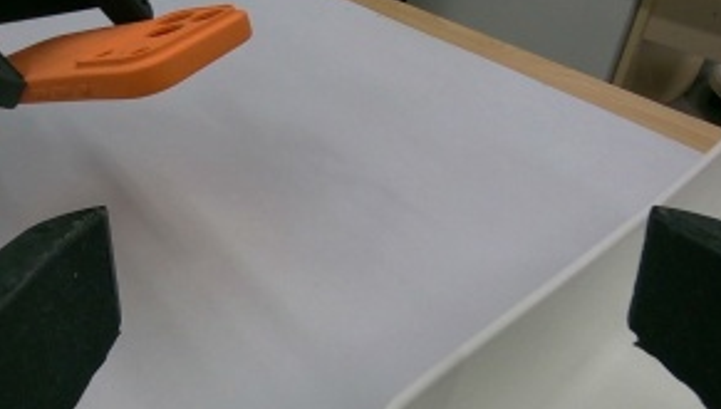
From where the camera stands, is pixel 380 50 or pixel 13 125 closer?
pixel 13 125

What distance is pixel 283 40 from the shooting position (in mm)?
527

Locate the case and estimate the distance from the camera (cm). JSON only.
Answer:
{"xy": [107, 50], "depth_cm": 21.0}

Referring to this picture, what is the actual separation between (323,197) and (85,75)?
167mm

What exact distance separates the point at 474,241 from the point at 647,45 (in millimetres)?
1379

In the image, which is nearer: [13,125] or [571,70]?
[13,125]

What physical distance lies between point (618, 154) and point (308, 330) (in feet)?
0.866

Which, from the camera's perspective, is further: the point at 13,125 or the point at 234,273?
the point at 13,125

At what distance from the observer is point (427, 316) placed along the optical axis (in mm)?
264

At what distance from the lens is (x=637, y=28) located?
4.562 ft

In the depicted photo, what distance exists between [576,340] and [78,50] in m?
0.235

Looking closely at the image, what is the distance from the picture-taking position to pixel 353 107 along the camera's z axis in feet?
1.391

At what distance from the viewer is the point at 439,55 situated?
0.516m

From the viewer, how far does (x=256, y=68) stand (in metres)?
0.472

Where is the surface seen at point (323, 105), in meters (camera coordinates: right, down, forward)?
(-0.030, -0.079, 0.424)

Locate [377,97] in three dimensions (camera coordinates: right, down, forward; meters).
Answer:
(0.013, -0.087, 0.439)

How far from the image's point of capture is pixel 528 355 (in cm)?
17.1

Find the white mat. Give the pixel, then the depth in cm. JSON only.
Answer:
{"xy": [296, 202], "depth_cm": 32.6}

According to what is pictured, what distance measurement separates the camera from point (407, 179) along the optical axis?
1.153 feet
